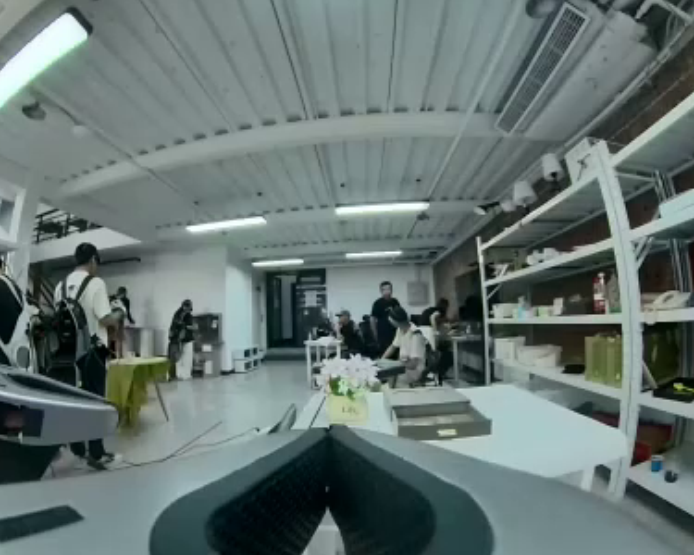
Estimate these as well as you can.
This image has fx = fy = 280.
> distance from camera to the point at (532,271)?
2.2 m
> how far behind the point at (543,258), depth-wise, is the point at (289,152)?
0.7 m
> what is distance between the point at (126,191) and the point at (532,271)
4.8 m
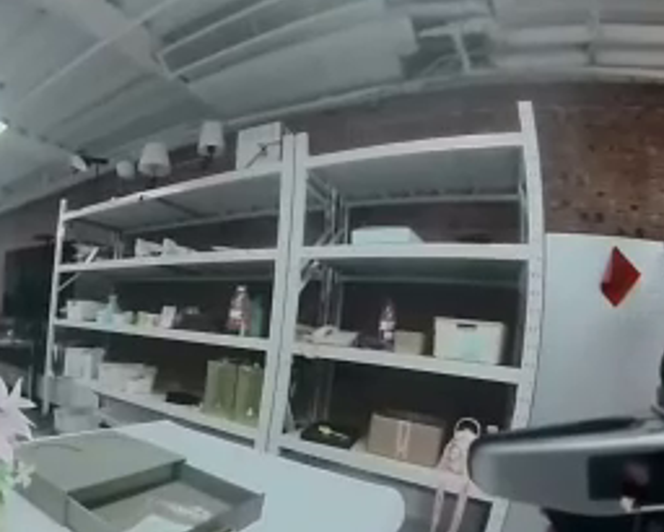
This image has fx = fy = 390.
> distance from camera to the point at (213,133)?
2.3 m
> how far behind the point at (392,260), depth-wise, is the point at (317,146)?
0.9 m
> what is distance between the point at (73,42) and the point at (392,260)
2.4 m
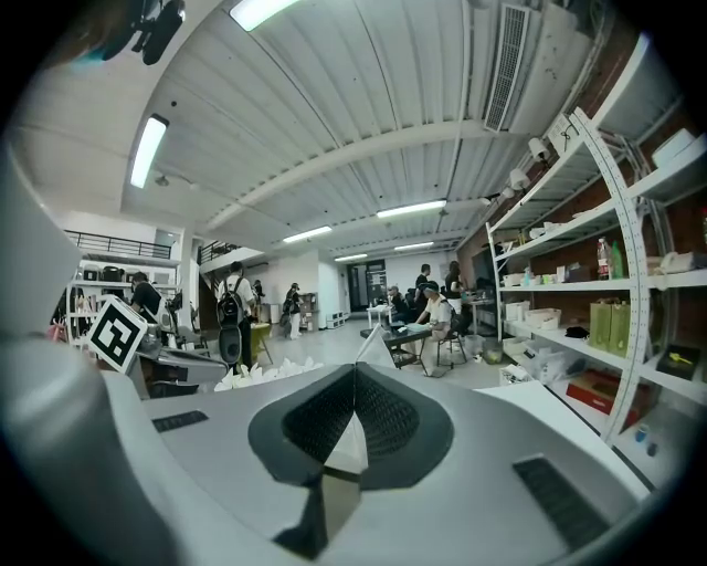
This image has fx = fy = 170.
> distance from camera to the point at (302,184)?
2.4 m
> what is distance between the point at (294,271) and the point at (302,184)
3.5 m
